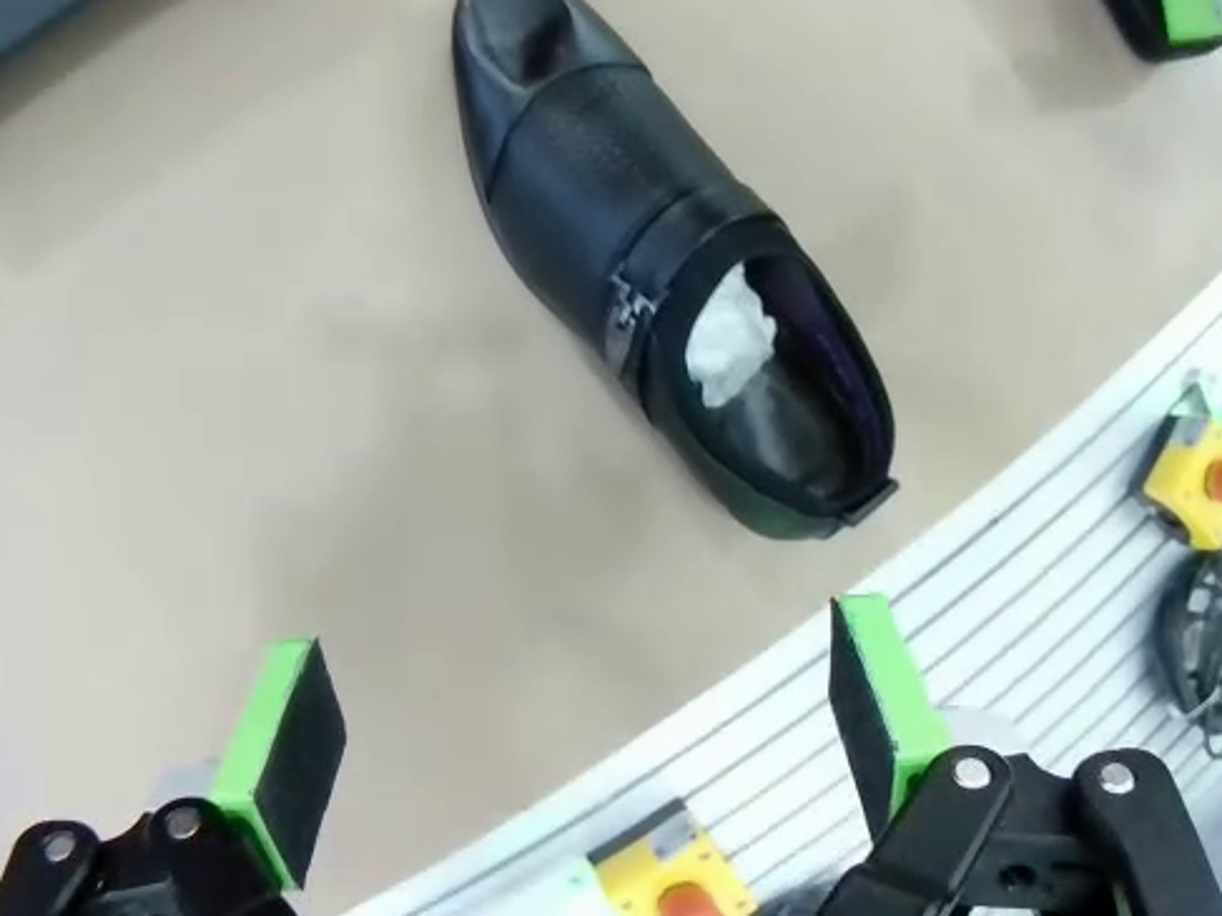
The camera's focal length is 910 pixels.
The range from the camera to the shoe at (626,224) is 33.1 centimetres.
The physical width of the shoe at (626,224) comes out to 8.7 centimetres.
